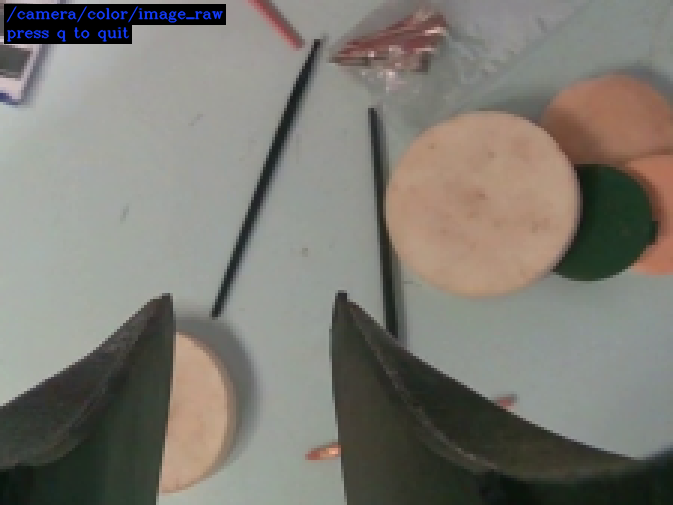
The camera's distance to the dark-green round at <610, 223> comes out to 0.284 meters.
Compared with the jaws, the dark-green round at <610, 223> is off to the right.
